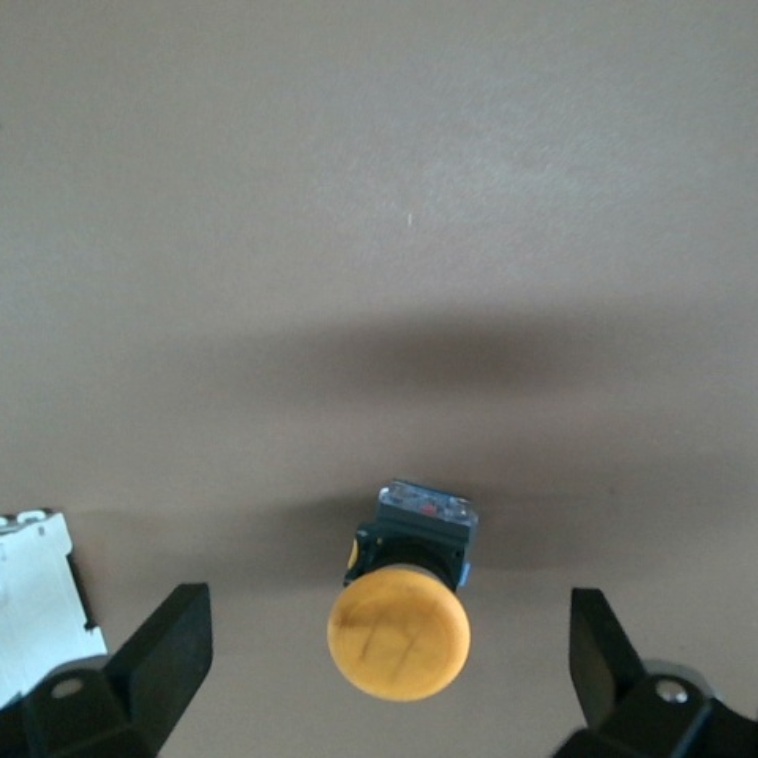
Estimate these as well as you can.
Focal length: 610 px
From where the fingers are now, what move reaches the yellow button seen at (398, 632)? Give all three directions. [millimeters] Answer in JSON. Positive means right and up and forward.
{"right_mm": 1, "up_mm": -8, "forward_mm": -1}
